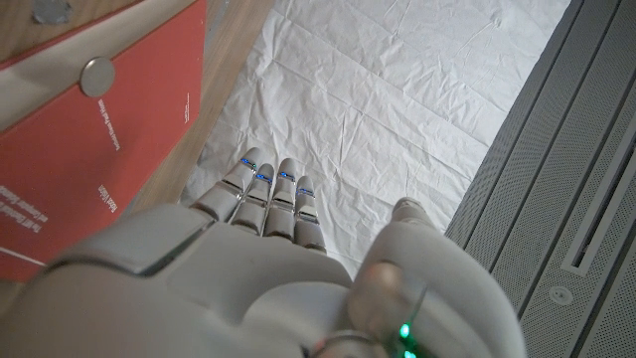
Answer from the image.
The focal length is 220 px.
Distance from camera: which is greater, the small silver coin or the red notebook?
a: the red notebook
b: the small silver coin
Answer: a
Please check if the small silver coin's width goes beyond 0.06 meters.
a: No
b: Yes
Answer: a
